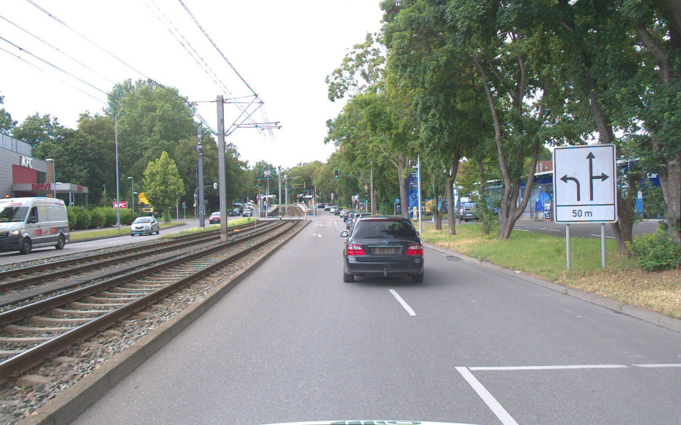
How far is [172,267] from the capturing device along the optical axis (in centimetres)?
1586

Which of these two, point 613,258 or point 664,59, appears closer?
point 664,59

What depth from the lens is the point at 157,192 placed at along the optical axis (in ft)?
254

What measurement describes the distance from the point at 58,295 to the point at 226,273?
13.7 ft

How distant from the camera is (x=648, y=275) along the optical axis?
10.8 meters

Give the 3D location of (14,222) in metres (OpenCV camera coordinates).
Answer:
(-15.05, 0.59, 26.01)

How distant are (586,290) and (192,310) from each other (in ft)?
23.1

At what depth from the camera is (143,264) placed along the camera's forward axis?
648 inches

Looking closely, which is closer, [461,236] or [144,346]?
[144,346]

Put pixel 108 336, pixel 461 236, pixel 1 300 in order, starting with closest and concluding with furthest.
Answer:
1. pixel 108 336
2. pixel 1 300
3. pixel 461 236

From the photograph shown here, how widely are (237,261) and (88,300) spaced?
290 inches

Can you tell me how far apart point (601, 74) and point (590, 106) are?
2796mm

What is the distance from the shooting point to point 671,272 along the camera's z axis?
10.7 metres

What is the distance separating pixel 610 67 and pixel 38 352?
34.7 feet

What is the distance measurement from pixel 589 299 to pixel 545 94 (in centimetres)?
1264

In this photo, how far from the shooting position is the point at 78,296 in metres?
9.99

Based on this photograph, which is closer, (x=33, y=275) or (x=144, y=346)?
(x=144, y=346)

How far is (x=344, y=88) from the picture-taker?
45090mm

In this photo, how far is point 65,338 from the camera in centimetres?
695

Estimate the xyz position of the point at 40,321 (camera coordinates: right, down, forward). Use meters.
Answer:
(-4.36, 1.53, 8.17)

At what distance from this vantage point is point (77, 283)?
11989 millimetres

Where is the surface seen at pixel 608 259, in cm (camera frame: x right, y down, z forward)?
(569, 105, 1242)

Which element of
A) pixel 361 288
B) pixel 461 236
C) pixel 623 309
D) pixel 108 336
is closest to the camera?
pixel 108 336
